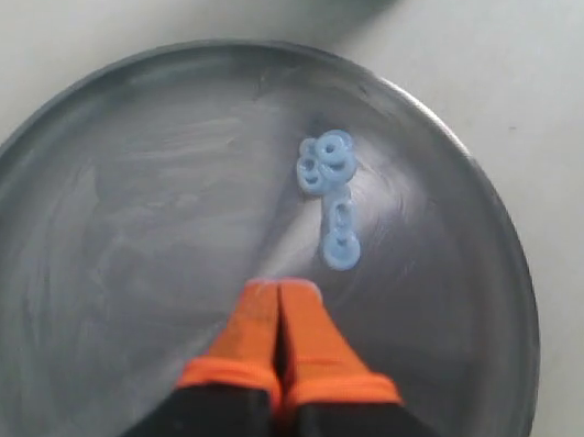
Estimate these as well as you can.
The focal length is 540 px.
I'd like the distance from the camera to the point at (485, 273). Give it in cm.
24.3cm

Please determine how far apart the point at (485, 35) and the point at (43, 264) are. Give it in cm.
23.8cm

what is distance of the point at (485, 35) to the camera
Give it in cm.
26.3cm

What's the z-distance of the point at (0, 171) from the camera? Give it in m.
0.250m

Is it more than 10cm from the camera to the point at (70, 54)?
yes

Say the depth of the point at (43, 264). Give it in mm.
253mm

